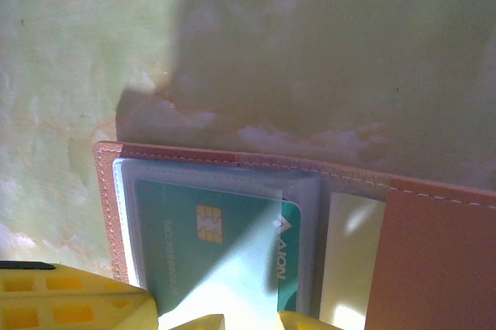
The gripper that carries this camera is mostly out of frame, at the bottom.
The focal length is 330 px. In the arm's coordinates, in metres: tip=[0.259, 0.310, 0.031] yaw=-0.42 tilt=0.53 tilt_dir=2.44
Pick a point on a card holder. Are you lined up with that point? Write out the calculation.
Card holder: pixel (441, 305)
Spot straight below the gripper: (257, 321)
Gap right in the picture ≈ 0.046 m
Gap up in the picture ≈ 0.013 m
Picture right, in the arm's axes = (cos(yaw), sin(yaw)) = (cos(-0.42), sin(-0.42)) = (0.913, -0.408)
Picture up, in the arm's axes = (-sin(yaw), cos(yaw)) = (0.408, 0.913)
Move = gap right × picture right + gap up × picture up = 0.046 × (0.913, -0.408) + 0.013 × (0.408, 0.913) = (0.047, -0.007) m
Target = tip + move = (0.259, 0.310) + (0.047, -0.007) = (0.306, 0.303) m
Distance to move = √(0.047² + (-0.007)²) = 0.048 m
Lined up (within 0.02 m)? 0.048 ≥ 0.02, so no
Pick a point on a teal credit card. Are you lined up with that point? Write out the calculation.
Teal credit card: pixel (220, 250)
Spot straight below the gripper: (257, 321)
Gap right in the picture ≈ -0.011 m
Gap up in the picture ≈ 0.022 m
Picture right, in the arm's axes = (cos(yaw), sin(yaw)) = (cos(-0.42), sin(-0.42)) = (0.913, -0.408)
Picture up, in the arm's axes = (-sin(yaw), cos(yaw)) = (0.408, 0.913)
Move = gap right × picture right + gap up × picture up = -0.011 × (0.913, -0.408) + 0.022 × (0.408, 0.913) = (-0.001, 0.025) m
Target = tip + move = (0.259, 0.310) + (-0.001, 0.025) = (0.258, 0.335) m
Distance to move = √((-0.001)² + 0.025²) = 0.025 m
Lined up (within 0.02 m)? 0.025 ≥ 0.02, so no
